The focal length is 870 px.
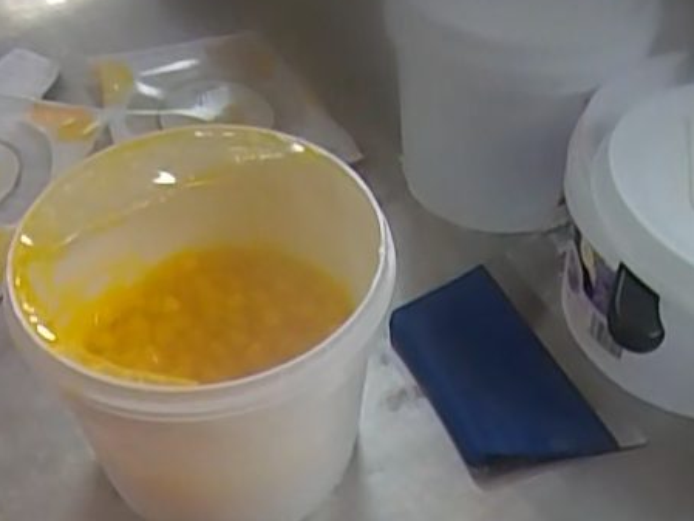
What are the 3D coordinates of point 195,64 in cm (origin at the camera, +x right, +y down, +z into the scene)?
(-13.5, -17.5, 77.4)

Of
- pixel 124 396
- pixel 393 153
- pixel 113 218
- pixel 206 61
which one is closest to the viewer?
pixel 124 396

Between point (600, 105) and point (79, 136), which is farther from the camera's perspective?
point (79, 136)

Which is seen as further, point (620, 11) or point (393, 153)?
point (393, 153)

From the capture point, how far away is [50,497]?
1.794 feet

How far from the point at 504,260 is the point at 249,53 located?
0.940ft

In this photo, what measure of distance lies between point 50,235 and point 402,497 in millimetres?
266

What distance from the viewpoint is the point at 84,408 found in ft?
1.319

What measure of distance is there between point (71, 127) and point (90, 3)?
21.3cm

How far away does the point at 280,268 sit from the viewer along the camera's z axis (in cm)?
56.3

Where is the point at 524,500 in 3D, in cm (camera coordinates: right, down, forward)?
(11.2, 15.1, 54.2)

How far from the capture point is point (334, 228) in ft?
1.802

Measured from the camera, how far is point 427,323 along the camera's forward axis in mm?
618

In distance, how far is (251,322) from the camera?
1.806ft

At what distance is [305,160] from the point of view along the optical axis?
1.632 ft

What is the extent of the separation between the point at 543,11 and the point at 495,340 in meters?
0.232

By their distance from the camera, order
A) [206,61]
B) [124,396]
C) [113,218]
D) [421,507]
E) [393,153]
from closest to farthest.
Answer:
[124,396], [113,218], [421,507], [393,153], [206,61]

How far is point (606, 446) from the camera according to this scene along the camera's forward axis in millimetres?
565

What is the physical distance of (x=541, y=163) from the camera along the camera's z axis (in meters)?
0.617

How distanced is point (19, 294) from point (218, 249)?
146 mm

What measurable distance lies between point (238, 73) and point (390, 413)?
0.348m

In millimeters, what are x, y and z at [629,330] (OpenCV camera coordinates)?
(144, 36, 438)
